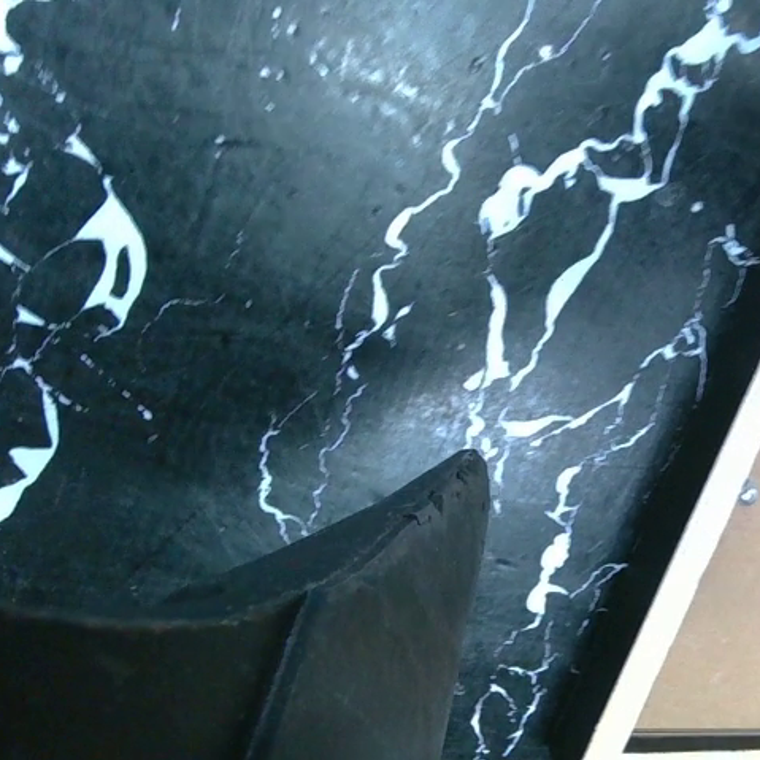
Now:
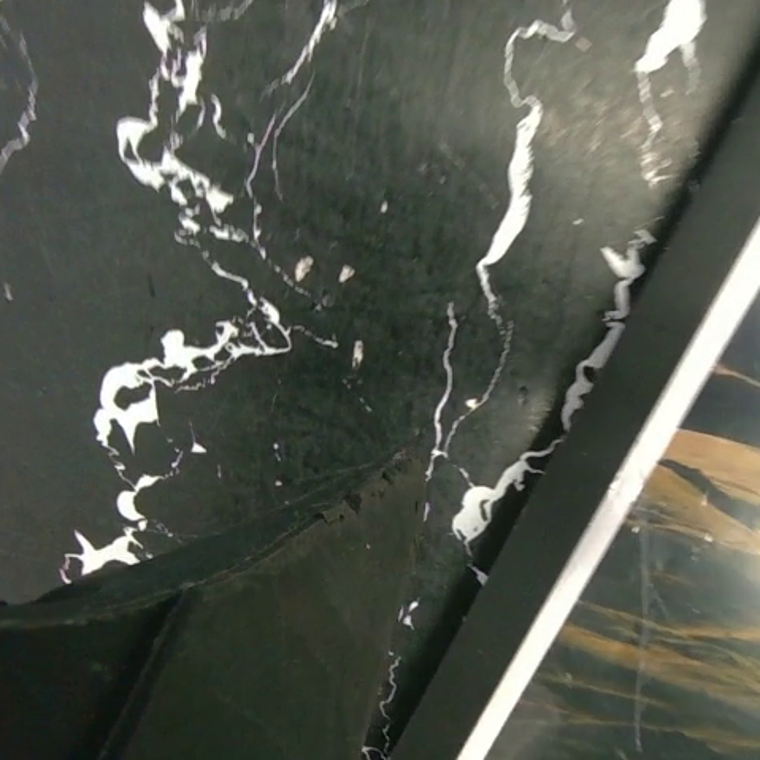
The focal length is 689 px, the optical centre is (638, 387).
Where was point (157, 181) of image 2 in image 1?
out of view
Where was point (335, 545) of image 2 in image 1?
on the gripper
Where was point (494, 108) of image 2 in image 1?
out of view
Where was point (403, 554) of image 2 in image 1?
on the gripper
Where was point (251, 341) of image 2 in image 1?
out of view
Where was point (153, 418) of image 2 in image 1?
out of view
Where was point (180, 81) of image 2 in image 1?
out of view
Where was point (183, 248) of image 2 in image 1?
out of view
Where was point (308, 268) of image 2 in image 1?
out of view
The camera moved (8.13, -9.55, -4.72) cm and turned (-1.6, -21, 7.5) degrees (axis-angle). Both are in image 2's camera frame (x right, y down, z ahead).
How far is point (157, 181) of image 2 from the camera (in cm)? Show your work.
Same point in image 1: out of view, so can't triangulate
Estimated depth: about 18.5 cm
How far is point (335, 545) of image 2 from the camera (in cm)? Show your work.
Same point in image 1: it moves with the camera, so can't triangulate
Estimated depth: about 10.6 cm
